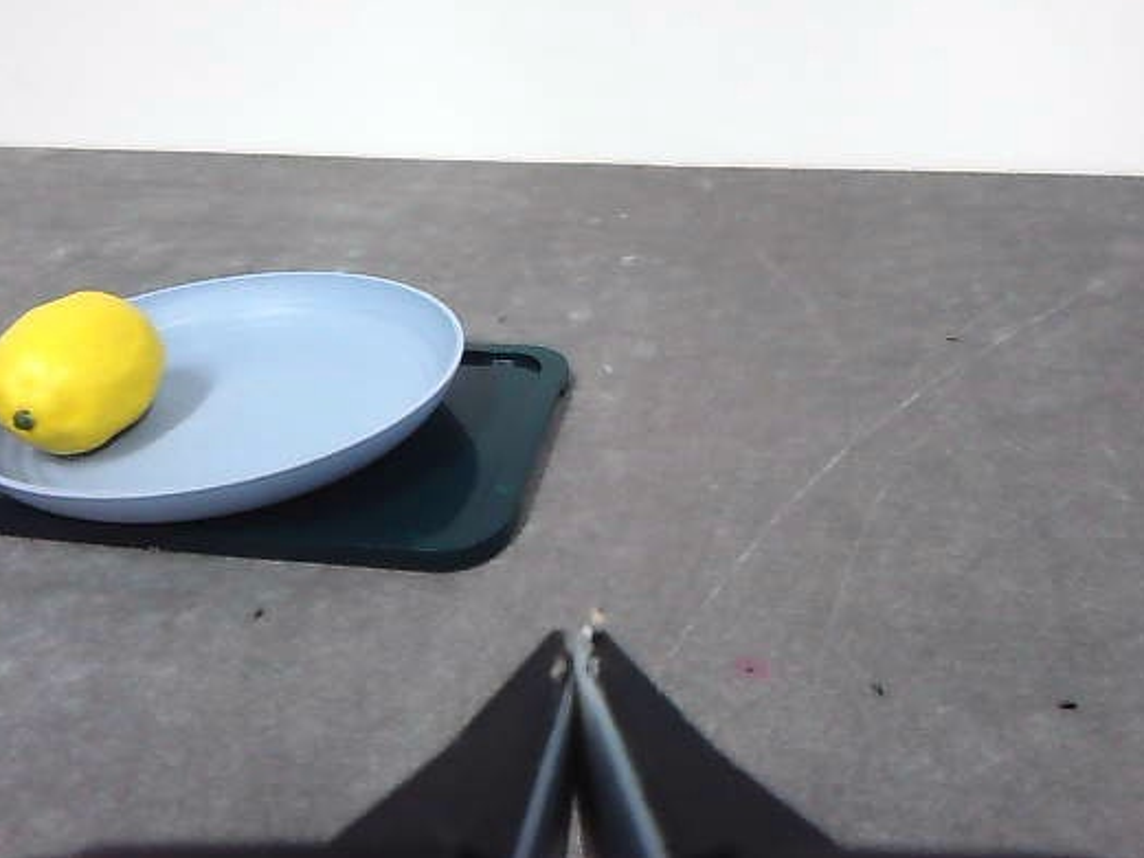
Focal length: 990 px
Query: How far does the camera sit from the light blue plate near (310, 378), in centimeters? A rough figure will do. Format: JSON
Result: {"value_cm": 44}
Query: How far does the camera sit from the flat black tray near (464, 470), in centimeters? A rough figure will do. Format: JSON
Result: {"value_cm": 38}
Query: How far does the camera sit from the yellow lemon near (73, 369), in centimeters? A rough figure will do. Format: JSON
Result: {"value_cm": 37}
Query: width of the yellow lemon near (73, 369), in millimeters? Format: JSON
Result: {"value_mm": 68}
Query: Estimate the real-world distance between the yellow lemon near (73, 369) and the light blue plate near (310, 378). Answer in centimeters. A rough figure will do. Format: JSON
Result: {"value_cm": 10}
